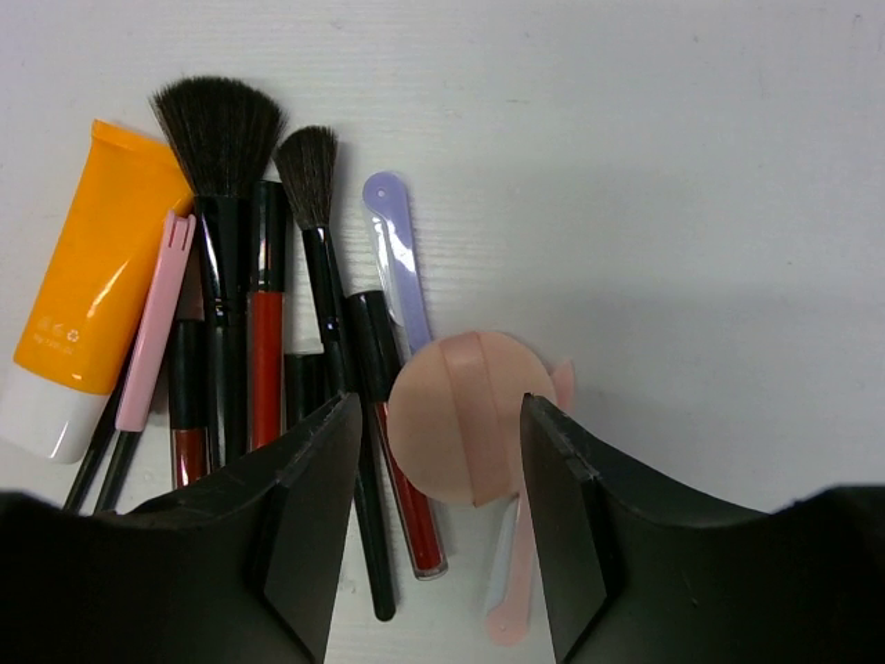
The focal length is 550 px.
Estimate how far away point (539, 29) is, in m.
0.190
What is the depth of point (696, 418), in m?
0.194
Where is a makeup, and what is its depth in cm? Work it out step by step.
Pixel: (80, 325)
Edges: (42, 455), (150, 139)
Apparent span = sqrt((150 - 42)^2 + (455 - 139)^2) = 334 px
Real span ≈ 11.6 cm
Depth = focal length * real span / apparent span = 550 * 11.6 / 334 = 19.1 cm
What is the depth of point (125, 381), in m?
0.197
